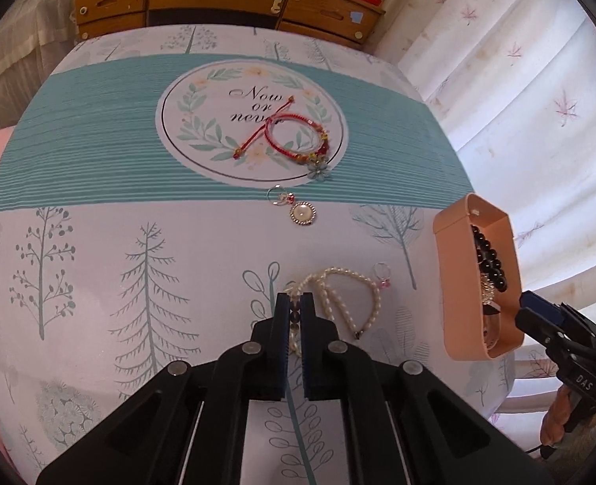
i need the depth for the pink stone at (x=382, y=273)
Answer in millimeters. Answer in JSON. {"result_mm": 197}
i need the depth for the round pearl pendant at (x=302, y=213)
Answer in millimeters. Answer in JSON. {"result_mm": 191}
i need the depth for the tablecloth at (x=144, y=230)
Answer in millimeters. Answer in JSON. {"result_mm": 147}
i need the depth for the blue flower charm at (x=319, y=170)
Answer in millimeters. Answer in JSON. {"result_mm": 206}
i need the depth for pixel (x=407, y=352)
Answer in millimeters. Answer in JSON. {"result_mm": 180}
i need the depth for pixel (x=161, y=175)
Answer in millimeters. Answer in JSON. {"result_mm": 164}
